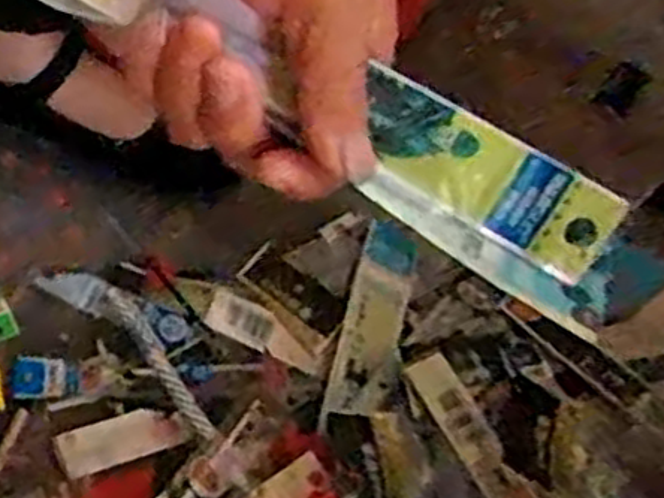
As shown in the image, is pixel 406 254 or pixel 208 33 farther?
pixel 406 254

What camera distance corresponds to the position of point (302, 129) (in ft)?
0.81

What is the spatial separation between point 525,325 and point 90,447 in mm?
277

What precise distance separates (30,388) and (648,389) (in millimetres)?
368

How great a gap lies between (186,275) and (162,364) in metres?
0.08

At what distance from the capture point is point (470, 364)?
0.57 m

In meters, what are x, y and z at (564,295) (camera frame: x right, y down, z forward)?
(0.058, 0.011, 0.274)

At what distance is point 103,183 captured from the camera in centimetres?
63.1

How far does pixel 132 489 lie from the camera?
51.5 centimetres

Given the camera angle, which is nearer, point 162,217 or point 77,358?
point 77,358

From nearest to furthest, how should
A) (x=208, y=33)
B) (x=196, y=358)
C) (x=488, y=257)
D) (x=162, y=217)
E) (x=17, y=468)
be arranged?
1. (x=208, y=33)
2. (x=488, y=257)
3. (x=17, y=468)
4. (x=196, y=358)
5. (x=162, y=217)

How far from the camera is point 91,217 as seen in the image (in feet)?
2.04

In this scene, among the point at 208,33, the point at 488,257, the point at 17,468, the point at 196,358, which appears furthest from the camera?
the point at 196,358

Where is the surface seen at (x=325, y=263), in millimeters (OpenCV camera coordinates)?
(-6, 9, 608)

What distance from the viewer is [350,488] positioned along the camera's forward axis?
1.728 ft

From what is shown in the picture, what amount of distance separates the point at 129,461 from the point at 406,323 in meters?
0.18

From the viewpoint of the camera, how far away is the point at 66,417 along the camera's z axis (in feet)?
1.75

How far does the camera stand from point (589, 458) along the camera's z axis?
565 mm

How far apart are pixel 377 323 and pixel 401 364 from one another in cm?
2.9

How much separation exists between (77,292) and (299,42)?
0.38 metres

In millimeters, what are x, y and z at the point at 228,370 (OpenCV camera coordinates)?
(-61, 70, 568)

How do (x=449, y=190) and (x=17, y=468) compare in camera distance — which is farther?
(x=17, y=468)

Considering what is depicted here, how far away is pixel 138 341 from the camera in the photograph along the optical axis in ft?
1.84
